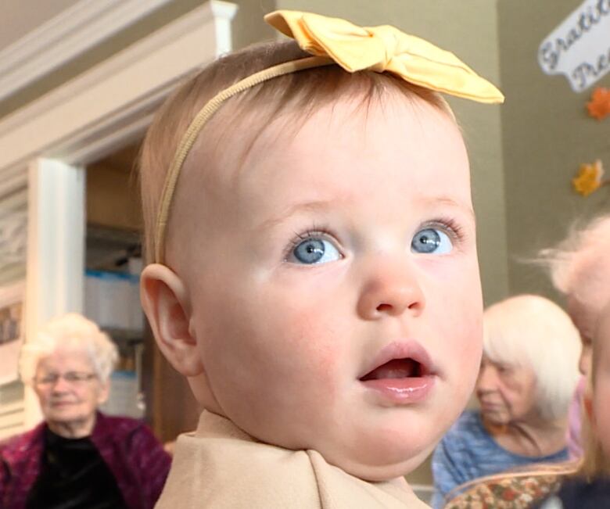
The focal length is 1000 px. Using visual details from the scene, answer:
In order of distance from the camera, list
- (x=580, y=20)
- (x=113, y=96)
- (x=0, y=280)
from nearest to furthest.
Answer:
(x=580, y=20), (x=113, y=96), (x=0, y=280)

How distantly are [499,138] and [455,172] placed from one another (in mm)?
2195

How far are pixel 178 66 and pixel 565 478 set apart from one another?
6.32ft

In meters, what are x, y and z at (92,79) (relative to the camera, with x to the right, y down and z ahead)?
(-0.66, -0.55, 3.12)

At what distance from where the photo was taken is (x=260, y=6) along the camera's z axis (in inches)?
102

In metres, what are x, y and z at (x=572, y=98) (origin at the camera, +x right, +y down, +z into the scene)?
(0.68, -0.40, 2.56)

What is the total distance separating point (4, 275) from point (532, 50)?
6.64 ft

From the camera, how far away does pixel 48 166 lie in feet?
11.1

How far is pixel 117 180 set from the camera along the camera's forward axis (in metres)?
4.38

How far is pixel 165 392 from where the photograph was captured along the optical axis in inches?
152

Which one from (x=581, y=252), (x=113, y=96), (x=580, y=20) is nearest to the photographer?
(x=581, y=252)

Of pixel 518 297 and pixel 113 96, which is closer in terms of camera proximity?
pixel 518 297

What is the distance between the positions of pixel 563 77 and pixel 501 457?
3.67 ft

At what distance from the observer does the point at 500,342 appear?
6.31 ft

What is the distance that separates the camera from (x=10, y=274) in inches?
142

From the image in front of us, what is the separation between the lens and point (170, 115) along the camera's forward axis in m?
0.75

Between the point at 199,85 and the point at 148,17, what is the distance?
92.2 inches

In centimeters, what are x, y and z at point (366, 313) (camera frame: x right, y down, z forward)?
(4, 4, 60)

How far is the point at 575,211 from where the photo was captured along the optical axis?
8.22ft

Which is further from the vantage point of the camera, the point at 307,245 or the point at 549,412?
the point at 549,412

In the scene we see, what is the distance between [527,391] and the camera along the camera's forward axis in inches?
75.3

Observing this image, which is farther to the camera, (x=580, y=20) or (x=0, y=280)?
(x=0, y=280)

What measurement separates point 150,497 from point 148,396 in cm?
161
